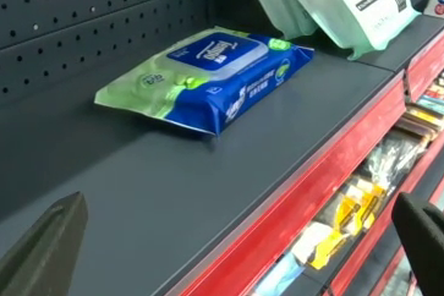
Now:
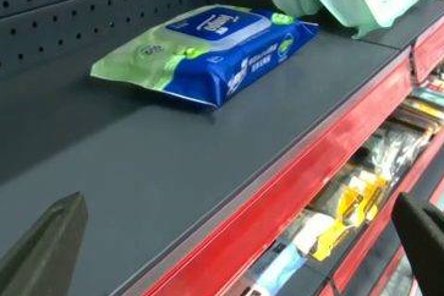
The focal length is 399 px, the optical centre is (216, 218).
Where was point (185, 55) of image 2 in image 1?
[185, 85]
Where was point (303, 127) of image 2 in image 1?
[299, 155]
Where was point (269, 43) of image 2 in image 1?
[267, 70]
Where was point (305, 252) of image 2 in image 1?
[303, 261]
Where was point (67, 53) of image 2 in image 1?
[71, 76]
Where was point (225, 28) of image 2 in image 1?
[224, 57]
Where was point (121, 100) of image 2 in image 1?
[125, 126]
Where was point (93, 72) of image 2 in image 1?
[97, 100]
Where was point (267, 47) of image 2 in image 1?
[264, 73]
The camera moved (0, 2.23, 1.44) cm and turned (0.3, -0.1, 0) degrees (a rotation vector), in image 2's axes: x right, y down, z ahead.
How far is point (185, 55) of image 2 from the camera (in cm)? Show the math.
Same point in image 1: (185, 85)
Lens distortion: small
With the camera's turn undone = (185, 85) rotated by (-0.3, 0.1, 0) degrees = (186, 87)
Shift in y = 87 − 55 = 32 px
Pixels from centre = 87 − 218 = -131 px
Depth = (focal length × move down − pixels from centre × move ahead) ÷ shift = (399 × 2.23 − (-131) × 1.44) ÷ 32 = (889.77 − (-188.64)) ÷ 32 = 1078.41 ÷ 32 = 33.7 cm
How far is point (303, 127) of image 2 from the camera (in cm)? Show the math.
Same point in image 1: (299, 155)
Lens distortion: small
With the camera's turn undone = (299, 155) rotated by (-0.3, 0.1, 0) degrees = (300, 157)
Shift in y = 157 − 127 = 30 px
Pixels from centre = 157 − 218 = -61 px
Depth = (focal length × move down − pixels from centre × move ahead) ÷ shift = (399 × 2.23 − (-61) × 1.44) ÷ 30 = (889.77 − (-87.84)) ÷ 30 = 977.61 ÷ 30 = 32.6 cm
